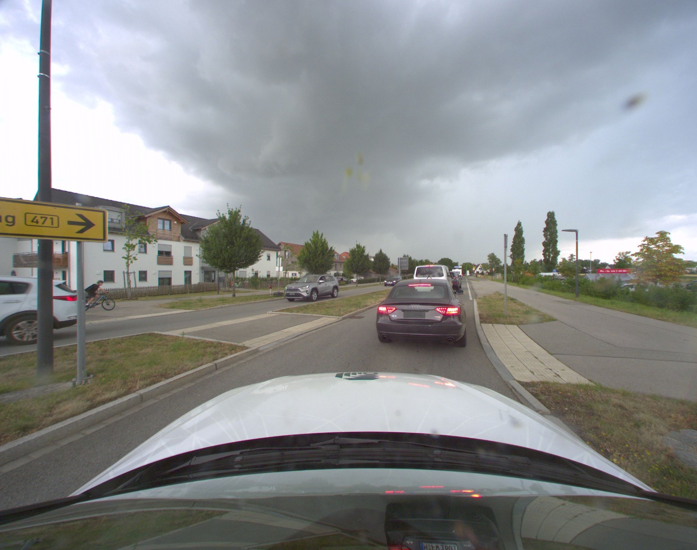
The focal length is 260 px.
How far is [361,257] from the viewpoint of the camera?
4151 centimetres

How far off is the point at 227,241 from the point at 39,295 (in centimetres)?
1307

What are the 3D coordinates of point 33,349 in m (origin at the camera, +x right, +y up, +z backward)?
(-7.10, -1.66, -5.78)

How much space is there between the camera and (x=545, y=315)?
27.4 feet

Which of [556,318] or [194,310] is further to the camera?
[194,310]

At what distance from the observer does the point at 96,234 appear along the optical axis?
3.57 metres

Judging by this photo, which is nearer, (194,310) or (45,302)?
(45,302)

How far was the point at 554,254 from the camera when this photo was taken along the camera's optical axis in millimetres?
66157

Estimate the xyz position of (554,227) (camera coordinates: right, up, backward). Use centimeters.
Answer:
(5063, 1152, -6573)

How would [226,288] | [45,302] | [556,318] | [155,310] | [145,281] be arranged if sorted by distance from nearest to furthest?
1. [45,302]
2. [556,318]
3. [155,310]
4. [145,281]
5. [226,288]

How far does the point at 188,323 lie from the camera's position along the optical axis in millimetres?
8773

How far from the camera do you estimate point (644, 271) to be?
17189 millimetres

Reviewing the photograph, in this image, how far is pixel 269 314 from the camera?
10252 millimetres

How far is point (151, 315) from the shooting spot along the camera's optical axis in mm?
10942

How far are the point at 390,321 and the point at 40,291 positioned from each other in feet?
28.3

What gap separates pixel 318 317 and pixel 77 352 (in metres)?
5.88

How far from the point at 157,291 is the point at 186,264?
708 centimetres

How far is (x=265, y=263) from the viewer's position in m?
43.0

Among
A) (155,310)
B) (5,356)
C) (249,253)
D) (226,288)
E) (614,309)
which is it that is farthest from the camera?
(226,288)

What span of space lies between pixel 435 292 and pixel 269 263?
41934mm

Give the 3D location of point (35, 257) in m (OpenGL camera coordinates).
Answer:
(-27.23, 1.38, -22.37)

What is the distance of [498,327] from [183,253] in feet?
111

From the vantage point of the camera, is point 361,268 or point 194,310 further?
point 361,268
